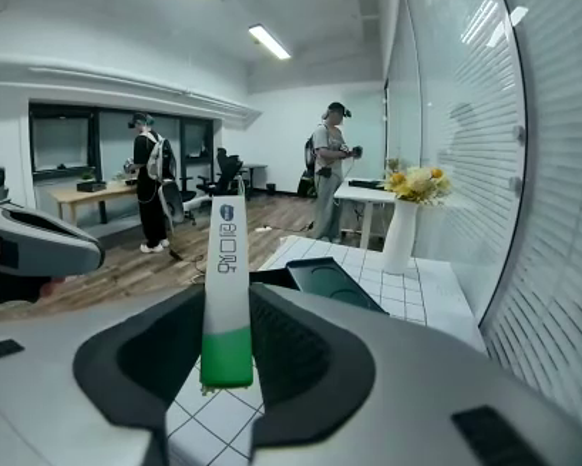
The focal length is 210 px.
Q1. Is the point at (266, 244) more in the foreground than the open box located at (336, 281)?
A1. No.

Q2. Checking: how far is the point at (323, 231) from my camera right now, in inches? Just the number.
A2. 104.9

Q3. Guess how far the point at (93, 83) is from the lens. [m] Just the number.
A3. 1.368

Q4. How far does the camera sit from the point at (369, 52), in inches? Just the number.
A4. 137.3

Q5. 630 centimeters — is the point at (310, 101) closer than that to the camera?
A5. Yes.

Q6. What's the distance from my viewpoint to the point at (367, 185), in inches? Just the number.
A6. 87.7

